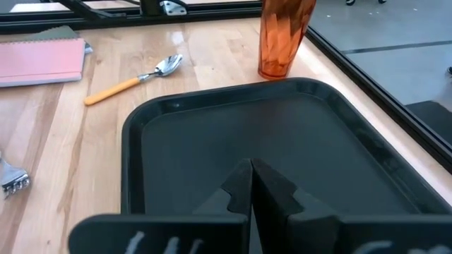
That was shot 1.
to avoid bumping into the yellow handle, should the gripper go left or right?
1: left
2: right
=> 2
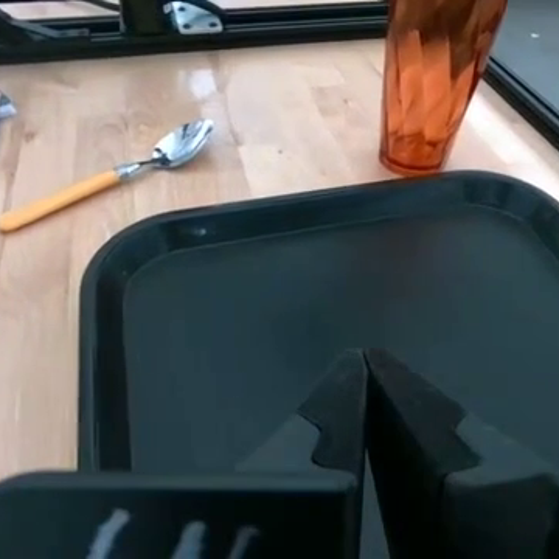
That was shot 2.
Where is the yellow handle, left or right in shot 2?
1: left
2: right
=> 1
